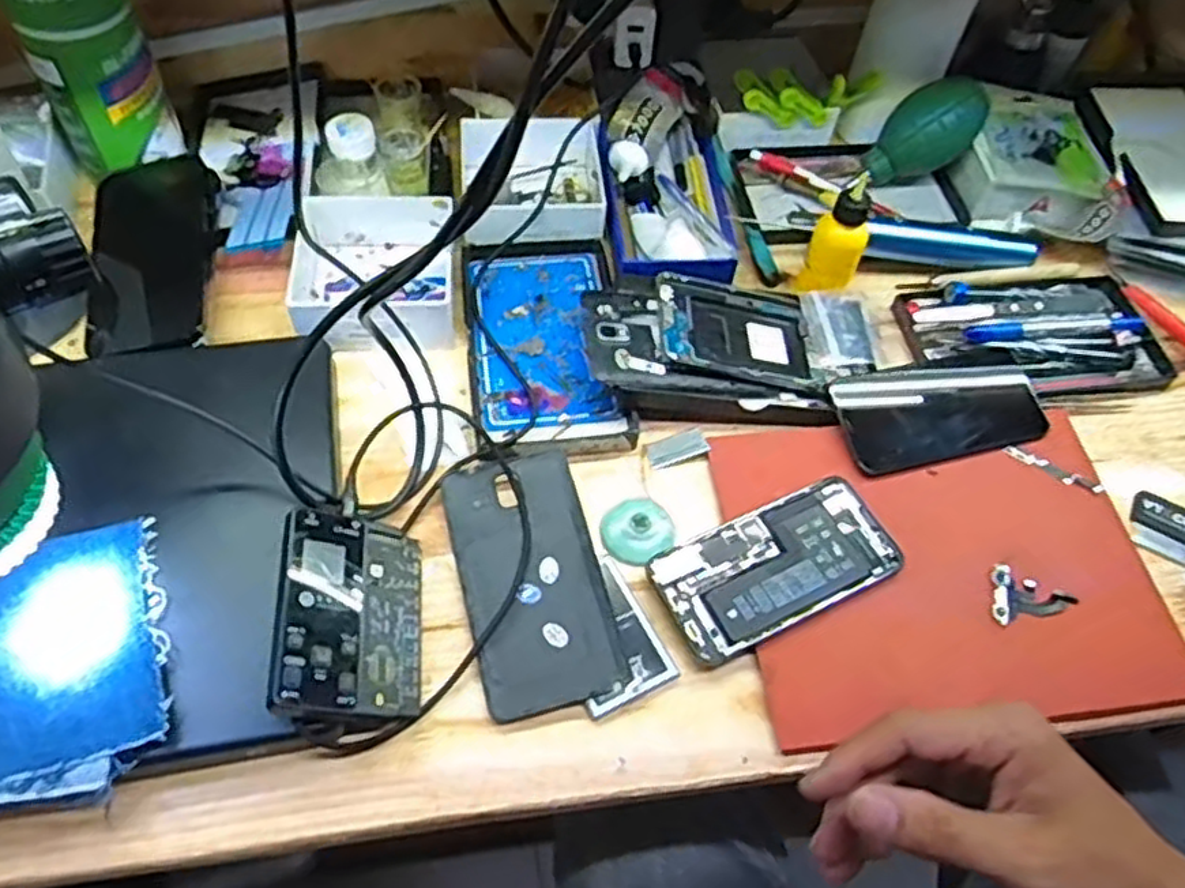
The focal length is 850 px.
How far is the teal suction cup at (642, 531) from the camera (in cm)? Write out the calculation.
Edge pixels: (599, 531), (676, 531)
Physical size across the line of sight: about 4.6 cm
Apparent size = 676 - 599 = 77 px
Distance = focal length * physical size / apparent size = 850 * 4.6 / 77 = 50.8 cm
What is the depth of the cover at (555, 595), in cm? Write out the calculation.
Edge pixels: (491, 464), (552, 711)
Physical size across the line of sight: about 14.3 cm
Apparent size = sqrt((552 - 491)^2 + (711 - 464)^2) = 254 px
Distance = focal length * physical size / apparent size = 850 * 14.3 / 254 = 47.9 cm
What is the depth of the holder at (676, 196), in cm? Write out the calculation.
Edge pixels: (686, 118), (686, 276)
Physical size across the line of sight: about 11.9 cm
Apparent size = 276 - 118 = 158 px
Distance = focal length * physical size / apparent size = 850 * 11.9 / 158 = 64.0 cm
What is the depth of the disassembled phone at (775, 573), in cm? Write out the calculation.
Edge pixels: (672, 618), (873, 515)
Physical size across the line of sight: about 13.0 cm
Apparent size = sqrt((873 - 672)^2 + (618 - 515)^2) = 226 px
Distance = focal length * physical size / apparent size = 850 * 13.0 / 226 = 48.9 cm
